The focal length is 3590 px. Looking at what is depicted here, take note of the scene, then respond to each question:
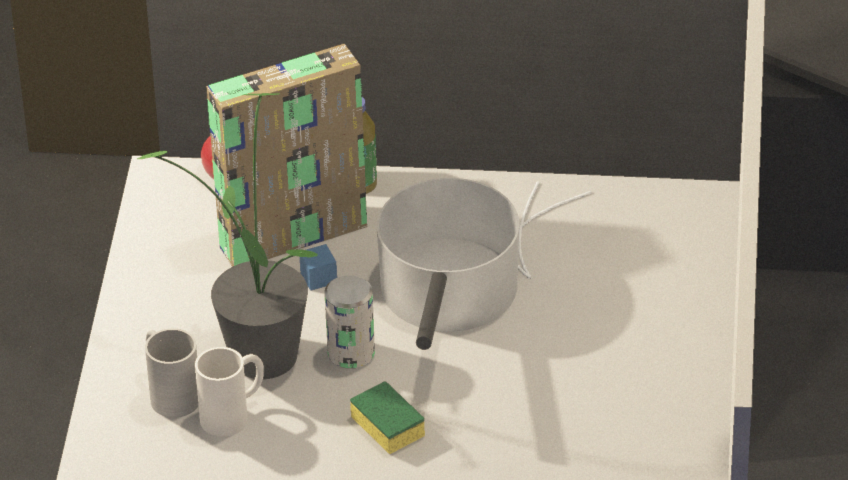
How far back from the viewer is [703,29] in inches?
212.16

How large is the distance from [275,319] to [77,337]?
1445 millimetres

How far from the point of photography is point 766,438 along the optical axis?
6036mm

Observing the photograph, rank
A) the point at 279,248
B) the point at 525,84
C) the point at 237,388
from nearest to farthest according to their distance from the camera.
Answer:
1. the point at 237,388
2. the point at 279,248
3. the point at 525,84

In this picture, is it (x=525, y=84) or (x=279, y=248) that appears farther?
(x=525, y=84)

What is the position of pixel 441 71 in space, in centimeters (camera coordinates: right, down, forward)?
(2.7, -25.8, 548.9)

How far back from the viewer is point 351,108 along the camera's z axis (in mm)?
5033

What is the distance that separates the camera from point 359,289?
16.110ft

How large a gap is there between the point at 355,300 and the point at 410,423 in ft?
0.62

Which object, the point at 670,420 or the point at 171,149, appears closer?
the point at 670,420

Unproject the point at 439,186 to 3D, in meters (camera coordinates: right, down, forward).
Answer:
(0.022, -0.076, 5.097)

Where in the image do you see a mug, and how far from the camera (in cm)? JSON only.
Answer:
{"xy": [172, 372], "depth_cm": 484.9}

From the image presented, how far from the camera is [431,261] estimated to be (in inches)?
201.81

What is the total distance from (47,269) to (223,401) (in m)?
1.62

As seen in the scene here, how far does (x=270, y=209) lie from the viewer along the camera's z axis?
5.08 meters

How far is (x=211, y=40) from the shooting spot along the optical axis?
18.011 feet

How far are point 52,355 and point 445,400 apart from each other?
1.47m

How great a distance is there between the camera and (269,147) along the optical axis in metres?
5.01
